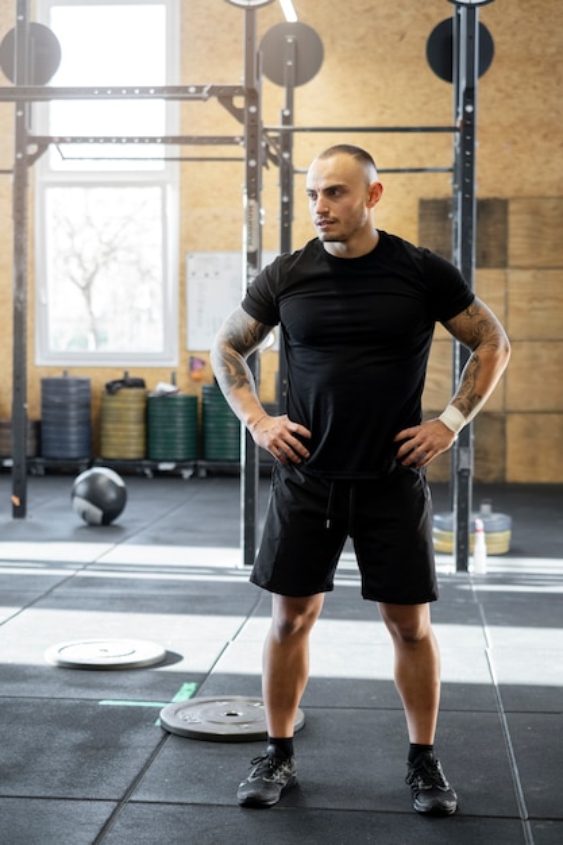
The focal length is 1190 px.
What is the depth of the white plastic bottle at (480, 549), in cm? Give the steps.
Edge pixels: (479, 518), (479, 574)
Real span ≈ 25.6 cm
Span in the image = 574 - 518 = 56 px
Depth = focal length × real span / span in the image = 1190 × 25.6 / 56 = 544.0 cm
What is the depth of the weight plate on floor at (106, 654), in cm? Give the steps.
Edge pixels: (46, 655), (166, 655)
Real span ≈ 37.8 cm
Span in the image = 166 - 46 = 120 px
Depth = focal length × real span / span in the image = 1190 × 37.8 / 120 = 374.9 cm
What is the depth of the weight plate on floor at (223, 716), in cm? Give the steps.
Edge pixels: (158, 718), (304, 718)
Real span ≈ 37.7 cm
Span in the image = 304 - 158 = 146 px
Depth = focal length × real span / span in the image = 1190 × 37.7 / 146 = 307.3 cm
